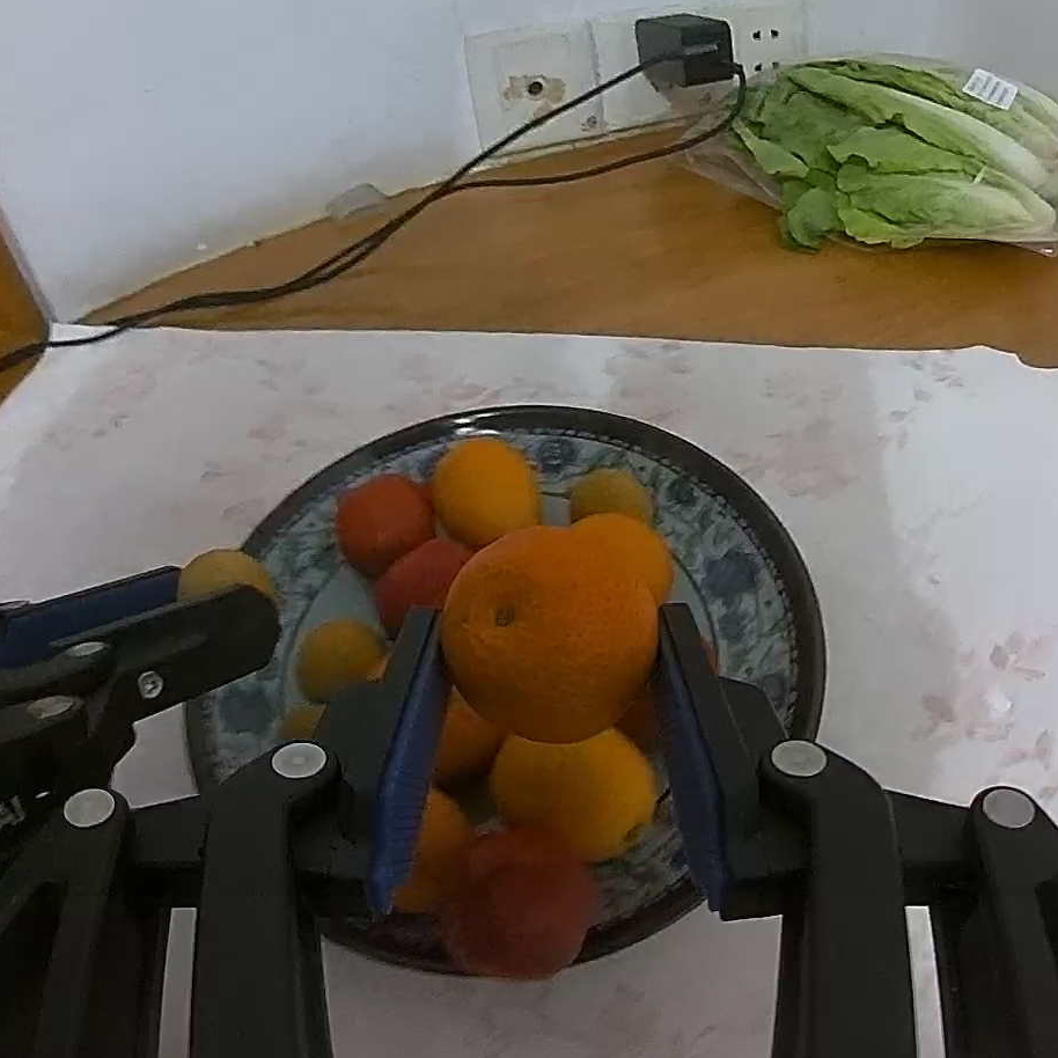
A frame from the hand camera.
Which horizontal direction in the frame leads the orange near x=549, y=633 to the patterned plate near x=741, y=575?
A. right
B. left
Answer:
A
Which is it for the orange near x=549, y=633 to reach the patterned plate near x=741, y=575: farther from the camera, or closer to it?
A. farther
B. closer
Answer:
A
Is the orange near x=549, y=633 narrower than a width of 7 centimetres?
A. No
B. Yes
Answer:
B
